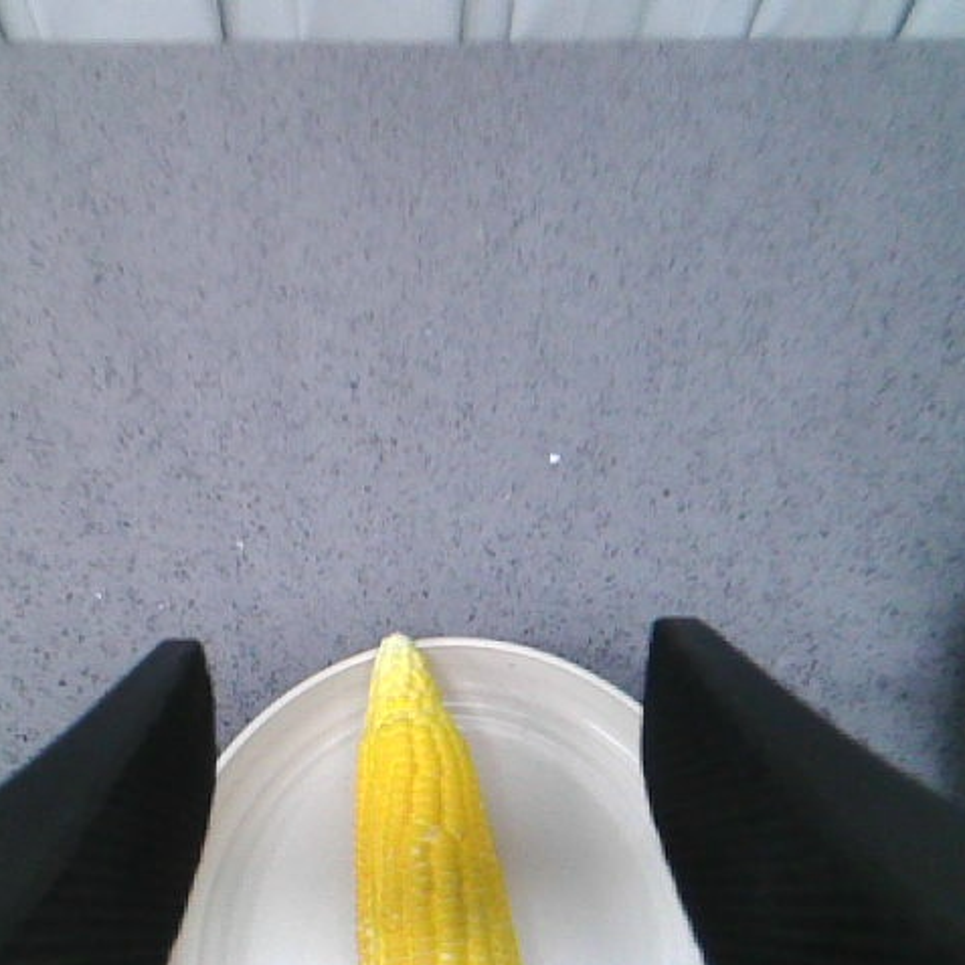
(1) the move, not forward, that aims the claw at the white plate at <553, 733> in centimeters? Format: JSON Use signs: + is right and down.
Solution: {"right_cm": 4.8, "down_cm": 15.5}
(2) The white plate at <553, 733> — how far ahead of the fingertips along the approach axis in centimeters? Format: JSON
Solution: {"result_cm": 19.4}
